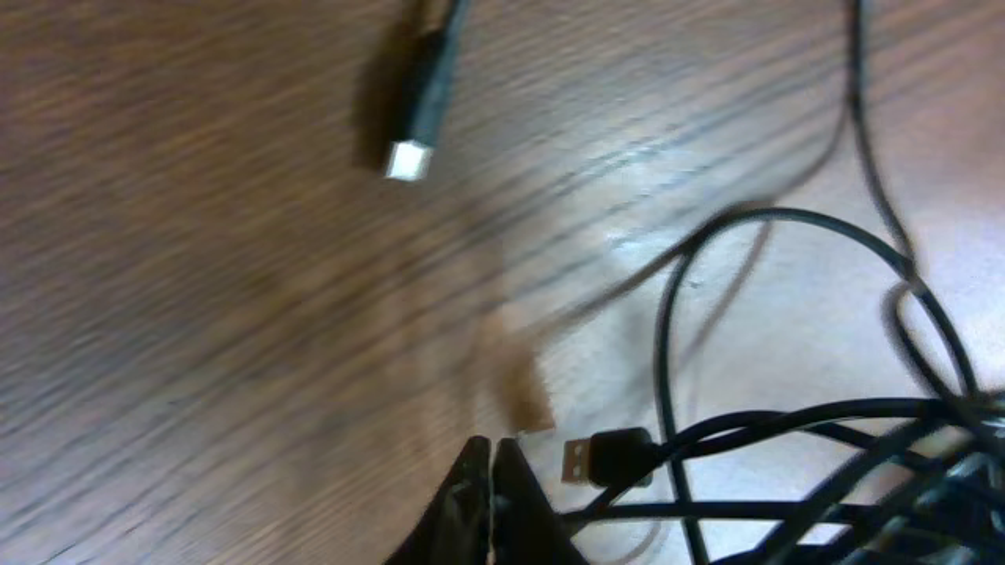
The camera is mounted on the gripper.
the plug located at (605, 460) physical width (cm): 1.6
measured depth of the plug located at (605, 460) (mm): 155
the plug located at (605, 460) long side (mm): 28
